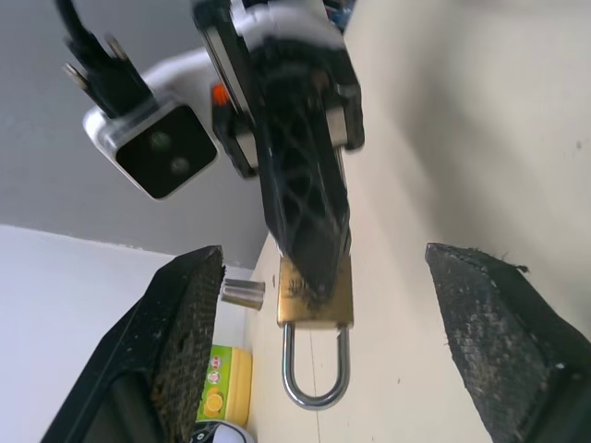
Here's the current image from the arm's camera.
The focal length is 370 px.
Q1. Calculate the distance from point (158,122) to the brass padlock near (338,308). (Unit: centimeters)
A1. roughly 10.4 cm

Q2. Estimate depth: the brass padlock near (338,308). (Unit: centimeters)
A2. roughly 11.3 cm

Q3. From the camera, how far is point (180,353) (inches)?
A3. roughly 2.6 in

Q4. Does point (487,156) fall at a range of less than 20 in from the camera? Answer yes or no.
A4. yes

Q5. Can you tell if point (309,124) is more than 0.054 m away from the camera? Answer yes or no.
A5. yes

